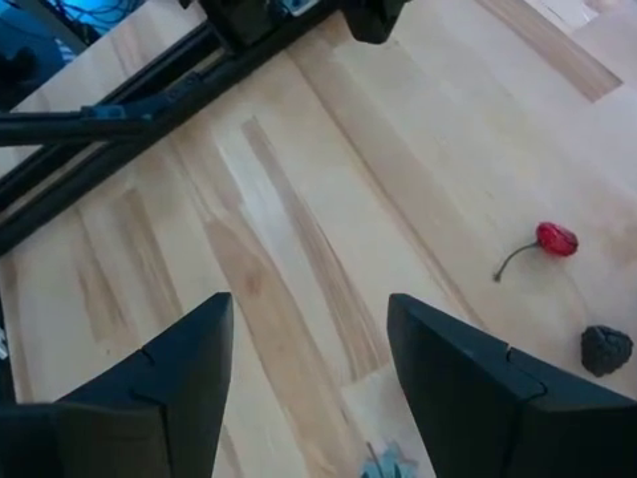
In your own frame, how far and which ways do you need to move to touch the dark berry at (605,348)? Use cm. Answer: To get to the dark berry at (605,348): 16.1 centimetres to the right, 7.7 centimetres down and 9.6 centimetres forward.
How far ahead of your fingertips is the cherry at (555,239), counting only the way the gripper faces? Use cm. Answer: About 13.8 centimetres along the axis.
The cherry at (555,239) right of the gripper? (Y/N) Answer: Y
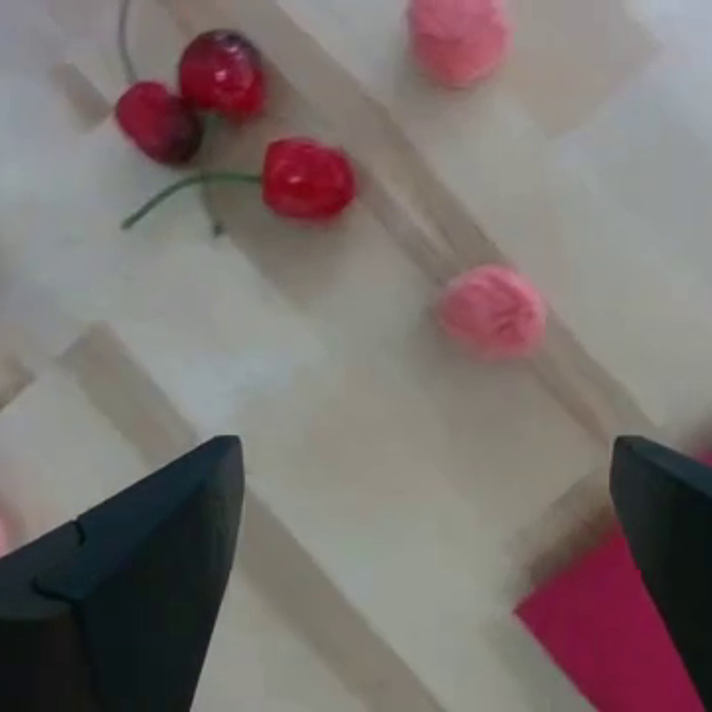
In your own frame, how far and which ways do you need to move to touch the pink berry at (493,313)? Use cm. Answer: To get to the pink berry at (493,313): 1.8 centimetres to the right, 0.7 centimetres up and 6.6 centimetres forward.
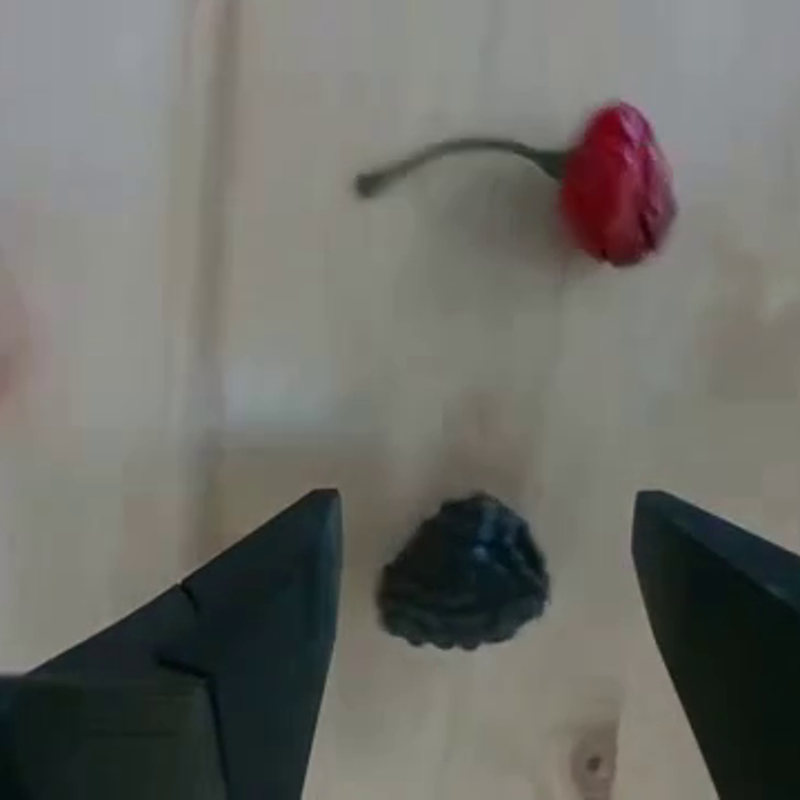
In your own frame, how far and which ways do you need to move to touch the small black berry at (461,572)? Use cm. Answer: To get to the small black berry at (461,572): 0.7 centimetres to the left, 0.6 centimetres down and 0.4 centimetres back.
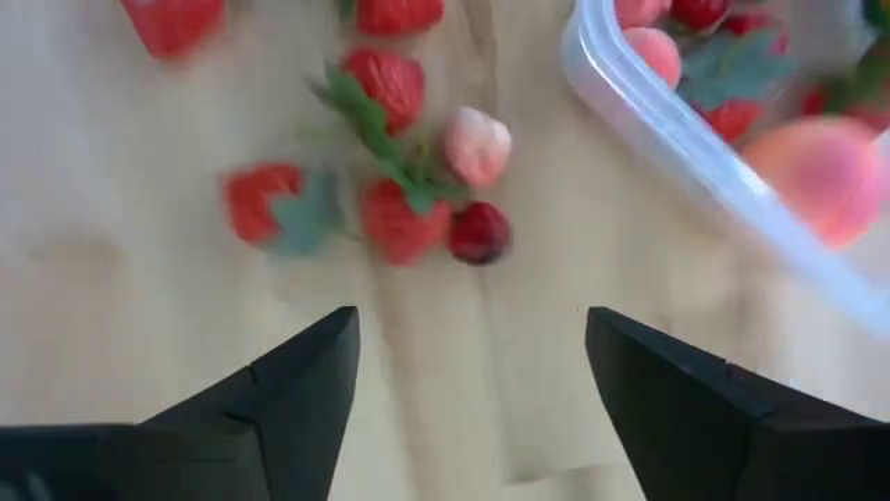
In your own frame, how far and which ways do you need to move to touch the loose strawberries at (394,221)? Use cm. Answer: To get to the loose strawberries at (394,221): 2.8 centimetres to the left, 1.0 centimetres up and 5.5 centimetres forward.
